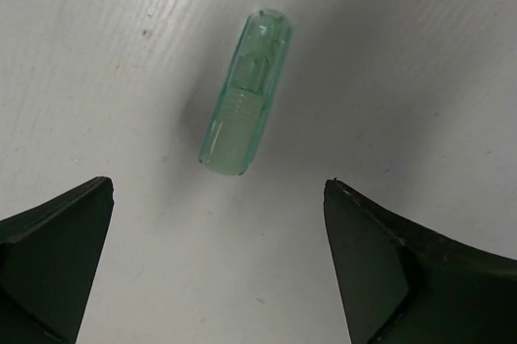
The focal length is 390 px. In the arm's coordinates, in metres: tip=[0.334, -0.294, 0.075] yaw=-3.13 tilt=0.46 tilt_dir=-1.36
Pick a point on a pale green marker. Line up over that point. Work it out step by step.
Pale green marker: at (244, 100)
Going straight down, the gripper lands at: (229, 135)
Error right in the image ≈ 0.007 m
Error up in the image ≈ 0.019 m
Image right, in the arm's axes = (cos(yaw), sin(yaw)) = (cos(-3.13), sin(-3.13)) = (-1.000, -0.012)
Image up, in the arm's axes = (-sin(yaw), cos(yaw)) = (0.012, -1.000)
Move = error right × image right + error up × image up = 0.007 × (-1.000, -0.012) + 0.019 × (0.012, -1.000) = (-0.007, -0.019) m
Goal = tip + move = (0.334, -0.294) + (-0.007, -0.019) = (0.327, -0.313) m
Length of the move = √((-0.007)² + (-0.019)²) = 0.02025 m
Lined up before the move (within 0.02 m)? 0.02025 ≥ 0.02, so no
